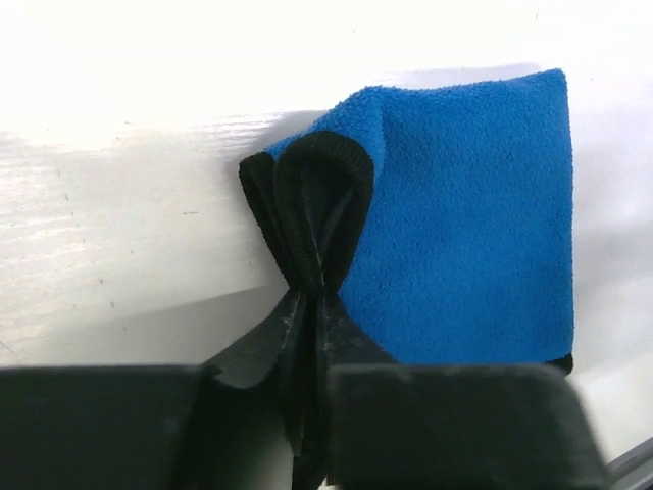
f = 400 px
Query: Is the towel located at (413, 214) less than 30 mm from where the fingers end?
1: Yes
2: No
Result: 2
